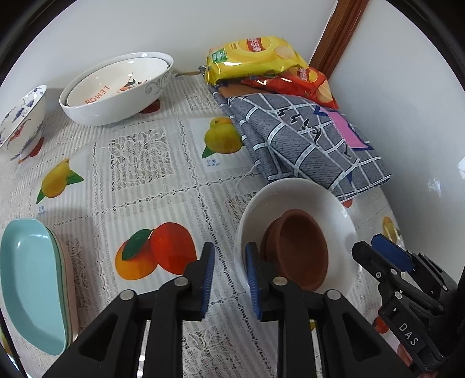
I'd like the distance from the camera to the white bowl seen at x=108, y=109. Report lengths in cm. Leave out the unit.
16.1
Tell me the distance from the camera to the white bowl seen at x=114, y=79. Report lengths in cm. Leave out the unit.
22.6
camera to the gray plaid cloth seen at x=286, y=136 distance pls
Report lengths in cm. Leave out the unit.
17.4
